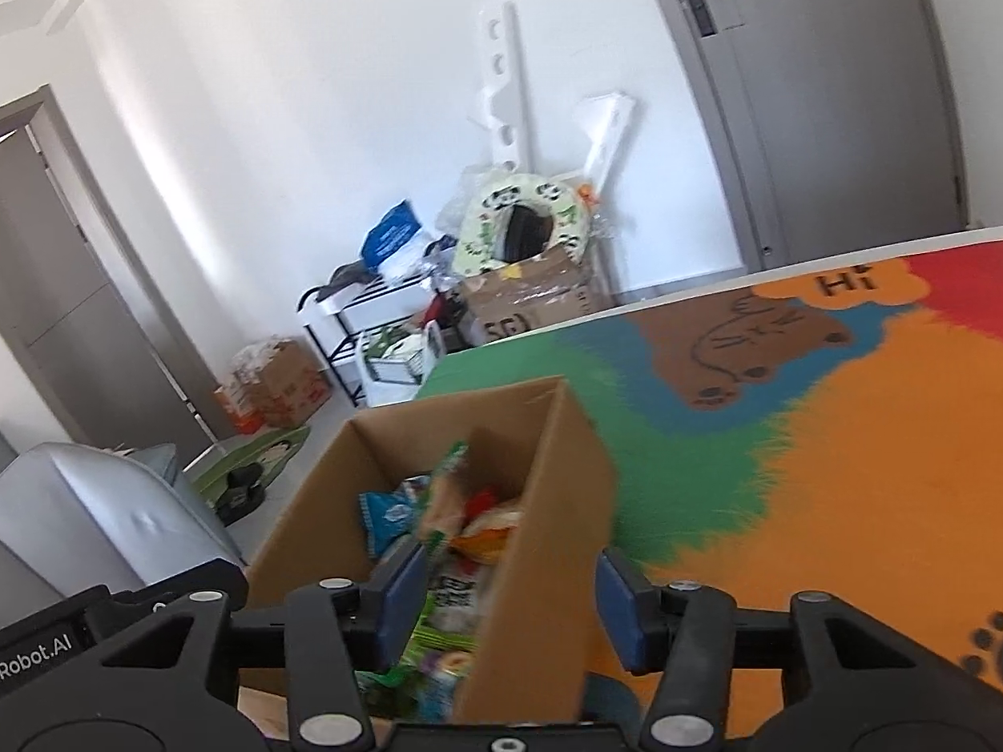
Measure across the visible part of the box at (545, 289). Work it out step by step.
True size: about 43.5 cm
Edge pixels: (471, 312), (602, 272)
Apparent size = sqrt((602 - 471)^2 + (312 - 272)^2) = 137 px
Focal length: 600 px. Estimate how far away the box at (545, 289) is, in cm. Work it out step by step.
Distance = focal length * true size / apparent size = 600 * 43.5 / 137 = 190.5 cm
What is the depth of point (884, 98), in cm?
141.0
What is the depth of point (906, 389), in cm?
34.2
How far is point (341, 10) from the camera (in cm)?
165.6
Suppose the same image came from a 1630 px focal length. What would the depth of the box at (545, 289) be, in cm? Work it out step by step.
Distance = focal length * true size / apparent size = 1630 * 43.5 / 137 = 517.6 cm
